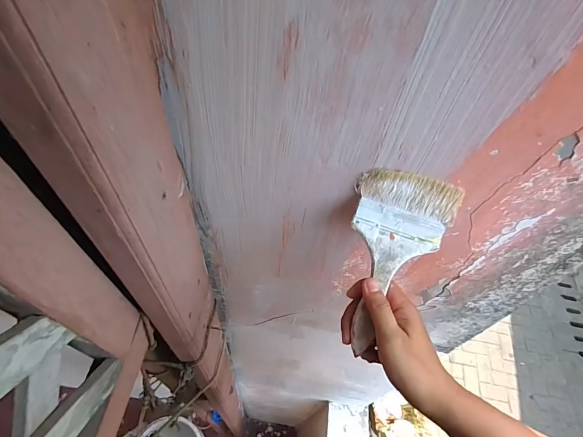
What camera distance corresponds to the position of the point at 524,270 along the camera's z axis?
44.6cm

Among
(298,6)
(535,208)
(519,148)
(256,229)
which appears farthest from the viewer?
(256,229)

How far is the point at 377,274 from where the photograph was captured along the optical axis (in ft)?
1.175

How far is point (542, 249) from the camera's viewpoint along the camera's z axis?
0.407 metres

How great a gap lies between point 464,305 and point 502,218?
223 mm

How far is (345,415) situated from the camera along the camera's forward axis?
4.319 ft

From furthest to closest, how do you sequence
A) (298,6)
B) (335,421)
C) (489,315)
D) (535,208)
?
(335,421), (489,315), (535,208), (298,6)

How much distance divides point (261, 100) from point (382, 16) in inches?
4.60

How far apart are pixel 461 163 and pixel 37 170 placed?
13.59 inches

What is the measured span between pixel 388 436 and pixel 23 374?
2607mm

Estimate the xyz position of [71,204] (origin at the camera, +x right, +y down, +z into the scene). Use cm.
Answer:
(-16.0, -1.1, 24.8)

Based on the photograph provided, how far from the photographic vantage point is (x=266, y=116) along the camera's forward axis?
0.314 m

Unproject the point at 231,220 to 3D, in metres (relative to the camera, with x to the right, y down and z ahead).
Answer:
(-0.081, 0.003, 0.463)

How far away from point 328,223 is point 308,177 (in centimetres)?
8.2

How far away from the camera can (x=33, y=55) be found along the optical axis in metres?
0.157

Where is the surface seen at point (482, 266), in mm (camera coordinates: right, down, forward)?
(254, 64, 453)

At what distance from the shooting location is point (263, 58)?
0.887 feet

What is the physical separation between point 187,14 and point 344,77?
12.7 cm

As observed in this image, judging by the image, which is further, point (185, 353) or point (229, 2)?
point (185, 353)

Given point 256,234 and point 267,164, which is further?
point 256,234

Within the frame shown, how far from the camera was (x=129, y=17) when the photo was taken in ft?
0.734

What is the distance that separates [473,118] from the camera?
28.7 cm

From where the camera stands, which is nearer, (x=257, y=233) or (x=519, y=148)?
(x=519, y=148)
